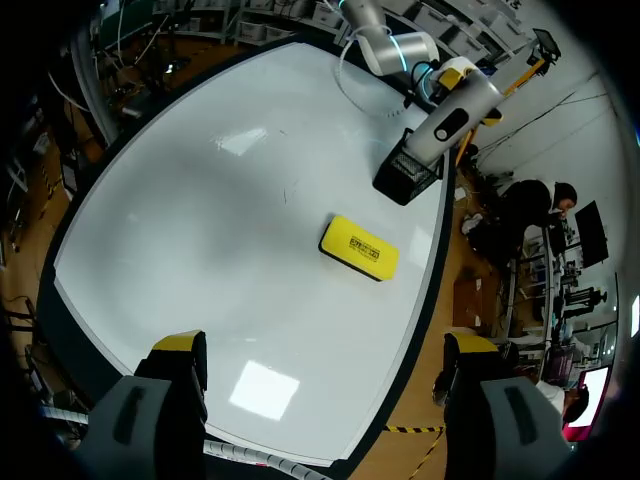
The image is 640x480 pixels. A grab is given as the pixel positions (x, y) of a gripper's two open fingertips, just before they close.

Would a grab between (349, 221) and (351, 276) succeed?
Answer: Yes

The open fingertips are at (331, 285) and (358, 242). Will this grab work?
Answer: No

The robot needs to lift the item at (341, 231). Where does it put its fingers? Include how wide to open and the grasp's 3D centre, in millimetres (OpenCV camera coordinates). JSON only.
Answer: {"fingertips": [[352, 283], [371, 229]], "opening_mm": 89, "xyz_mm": [53, 14, 293]}

